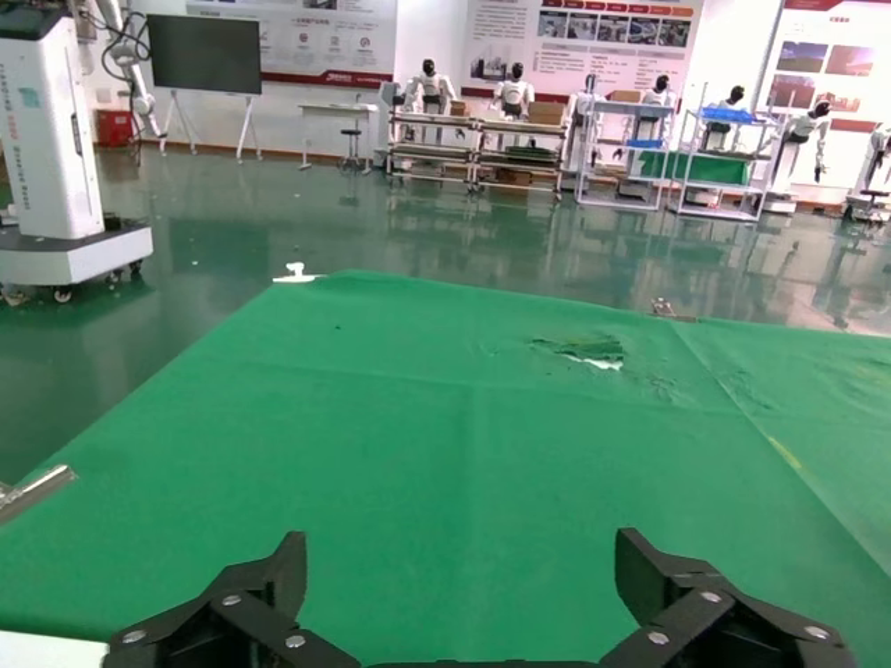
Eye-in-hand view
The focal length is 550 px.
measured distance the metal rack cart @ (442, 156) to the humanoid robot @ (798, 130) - 3357 mm
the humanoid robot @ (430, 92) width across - 437 mm
